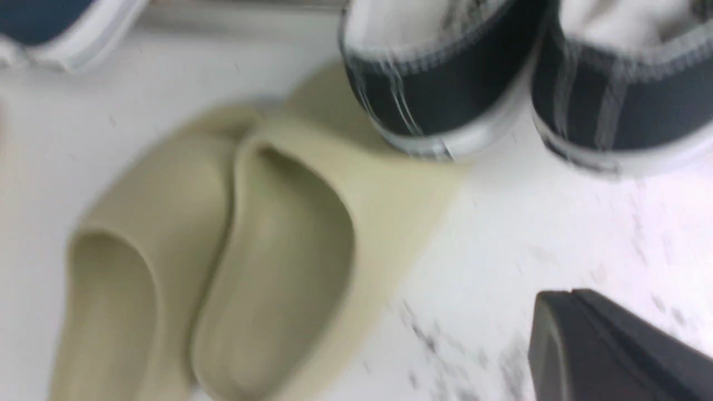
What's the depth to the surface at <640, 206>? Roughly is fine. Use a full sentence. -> The z-distance from the camera to the surface at <640, 206> is 10 inches.
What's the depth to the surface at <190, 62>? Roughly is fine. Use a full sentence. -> The z-distance from the camera to the surface at <190, 62> is 16 inches.
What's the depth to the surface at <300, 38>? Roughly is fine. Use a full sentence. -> The z-distance from the camera to the surface at <300, 38> is 14 inches.
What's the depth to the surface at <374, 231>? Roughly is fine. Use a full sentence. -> The z-distance from the camera to the surface at <374, 231> is 10 inches.
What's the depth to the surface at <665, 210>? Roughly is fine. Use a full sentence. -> The z-distance from the camera to the surface at <665, 210> is 10 inches.
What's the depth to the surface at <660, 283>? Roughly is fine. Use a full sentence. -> The z-distance from the camera to the surface at <660, 283> is 9 inches.
